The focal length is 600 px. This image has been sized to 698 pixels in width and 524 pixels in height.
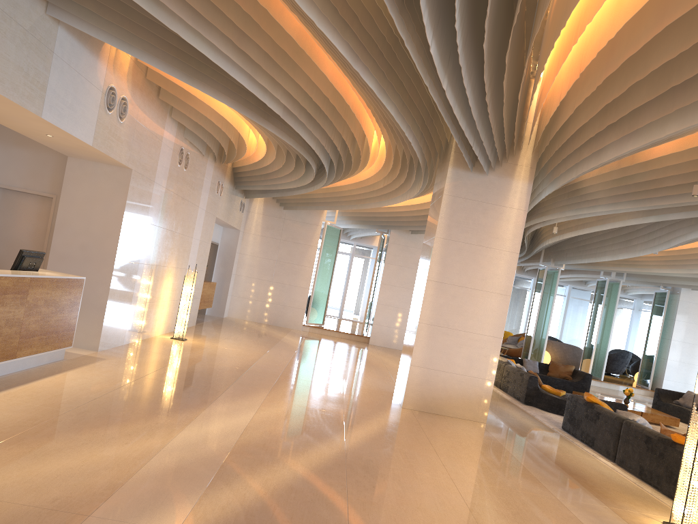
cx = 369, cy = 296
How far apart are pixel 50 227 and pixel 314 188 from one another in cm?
583

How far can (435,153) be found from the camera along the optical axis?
30.5 feet

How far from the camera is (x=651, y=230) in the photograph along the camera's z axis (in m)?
11.8

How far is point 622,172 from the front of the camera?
8603mm

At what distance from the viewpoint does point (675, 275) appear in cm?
1601

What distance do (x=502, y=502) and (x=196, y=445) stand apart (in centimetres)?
263

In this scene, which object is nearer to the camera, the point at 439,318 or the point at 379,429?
the point at 379,429

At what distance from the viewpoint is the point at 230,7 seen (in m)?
5.48

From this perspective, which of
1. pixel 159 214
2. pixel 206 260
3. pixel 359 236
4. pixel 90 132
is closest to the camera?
pixel 90 132

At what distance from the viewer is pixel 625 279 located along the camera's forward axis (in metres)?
19.5

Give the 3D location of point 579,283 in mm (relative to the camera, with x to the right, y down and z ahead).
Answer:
(8974, -574, 25856)

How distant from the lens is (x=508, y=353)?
71.3 ft

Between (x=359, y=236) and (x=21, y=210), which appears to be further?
(x=359, y=236)

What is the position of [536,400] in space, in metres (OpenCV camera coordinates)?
(3.11, 1.94, 11.30)

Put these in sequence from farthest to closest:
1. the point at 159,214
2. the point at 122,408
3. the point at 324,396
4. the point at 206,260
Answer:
the point at 206,260, the point at 159,214, the point at 324,396, the point at 122,408

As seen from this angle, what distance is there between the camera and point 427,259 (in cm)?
905

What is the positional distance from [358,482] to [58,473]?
2212 mm

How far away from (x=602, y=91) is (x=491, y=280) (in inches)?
129

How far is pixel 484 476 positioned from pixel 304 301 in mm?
13036

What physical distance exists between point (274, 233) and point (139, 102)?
10.1 meters

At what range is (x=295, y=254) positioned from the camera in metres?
18.4

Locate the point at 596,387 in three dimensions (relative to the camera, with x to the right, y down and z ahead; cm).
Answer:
(692, 277, 1844)

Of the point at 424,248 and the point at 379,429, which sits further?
the point at 424,248
